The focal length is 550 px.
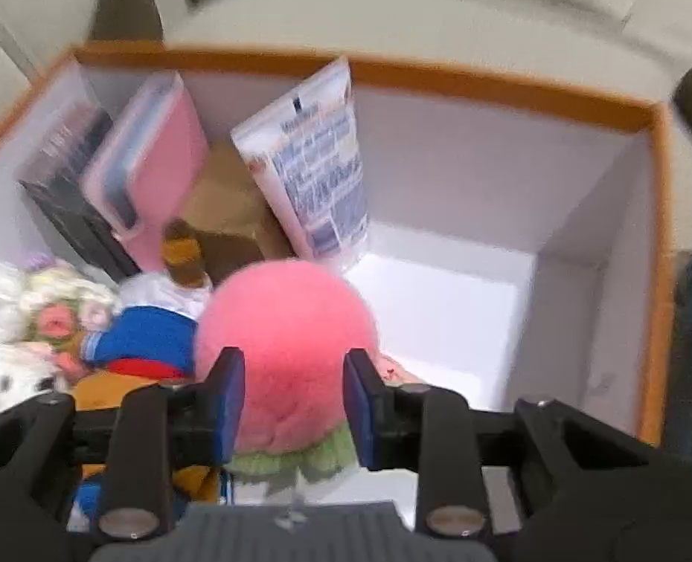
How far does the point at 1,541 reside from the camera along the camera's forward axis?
47mm

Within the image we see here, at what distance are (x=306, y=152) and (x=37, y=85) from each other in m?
0.157

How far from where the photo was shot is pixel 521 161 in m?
0.231

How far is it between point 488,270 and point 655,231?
122 millimetres

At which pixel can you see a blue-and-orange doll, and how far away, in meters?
[137, 350], 0.234 meters

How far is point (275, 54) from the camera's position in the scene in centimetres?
22.6

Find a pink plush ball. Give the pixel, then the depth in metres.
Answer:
(286, 346), 0.216 metres

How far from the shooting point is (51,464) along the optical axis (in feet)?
0.234

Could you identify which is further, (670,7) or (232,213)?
(670,7)

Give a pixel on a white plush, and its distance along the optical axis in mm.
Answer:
(7, 369), 204 mm

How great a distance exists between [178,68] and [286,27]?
210 mm

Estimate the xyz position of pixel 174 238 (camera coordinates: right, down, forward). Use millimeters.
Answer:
(-75, -18, 238)

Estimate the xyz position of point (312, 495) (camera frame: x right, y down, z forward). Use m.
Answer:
(-0.013, 0.097, 0.240)

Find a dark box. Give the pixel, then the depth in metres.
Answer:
[66,160], 0.256 metres

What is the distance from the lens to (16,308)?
0.228 m

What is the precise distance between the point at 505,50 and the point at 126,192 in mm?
284

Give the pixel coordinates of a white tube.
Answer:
(312, 168)

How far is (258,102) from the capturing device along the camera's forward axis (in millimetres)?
252

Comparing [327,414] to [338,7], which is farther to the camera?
[338,7]

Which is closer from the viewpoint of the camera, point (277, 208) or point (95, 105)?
point (277, 208)

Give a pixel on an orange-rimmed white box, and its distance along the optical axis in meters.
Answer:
[655, 205], 0.178 meters

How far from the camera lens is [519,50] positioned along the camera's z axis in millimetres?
367

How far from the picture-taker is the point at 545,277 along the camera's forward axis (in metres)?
0.282
